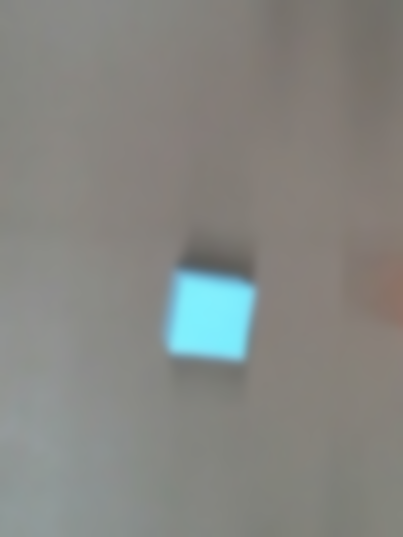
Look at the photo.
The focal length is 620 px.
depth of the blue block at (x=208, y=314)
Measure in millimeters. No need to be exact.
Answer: 495 mm
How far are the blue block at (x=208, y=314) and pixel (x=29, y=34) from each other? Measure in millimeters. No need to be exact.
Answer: 274 mm
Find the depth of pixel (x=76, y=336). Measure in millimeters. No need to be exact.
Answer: 544 mm
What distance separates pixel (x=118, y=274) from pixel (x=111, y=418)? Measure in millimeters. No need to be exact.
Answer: 124 mm
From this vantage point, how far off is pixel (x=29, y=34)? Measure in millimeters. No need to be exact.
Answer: 512 mm
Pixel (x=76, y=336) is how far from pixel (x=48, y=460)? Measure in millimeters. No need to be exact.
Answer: 107 mm
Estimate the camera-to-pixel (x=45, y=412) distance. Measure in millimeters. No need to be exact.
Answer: 547 mm
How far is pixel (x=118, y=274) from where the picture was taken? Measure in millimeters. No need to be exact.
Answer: 543 mm
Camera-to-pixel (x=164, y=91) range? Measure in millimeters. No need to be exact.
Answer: 531 mm
